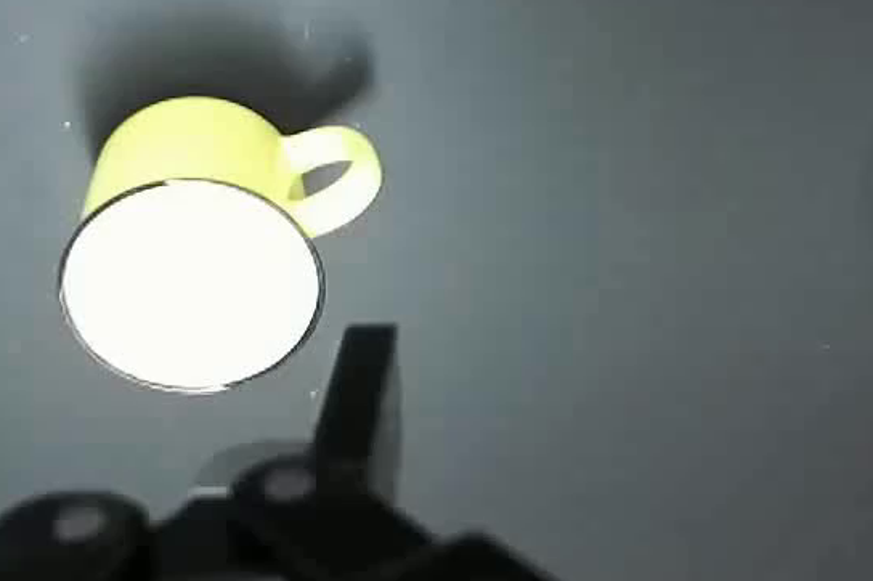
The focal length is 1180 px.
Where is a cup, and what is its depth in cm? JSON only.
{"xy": [193, 275], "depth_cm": 43.7}
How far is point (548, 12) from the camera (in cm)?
50.2
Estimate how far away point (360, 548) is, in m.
0.10
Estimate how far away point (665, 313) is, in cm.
60.2
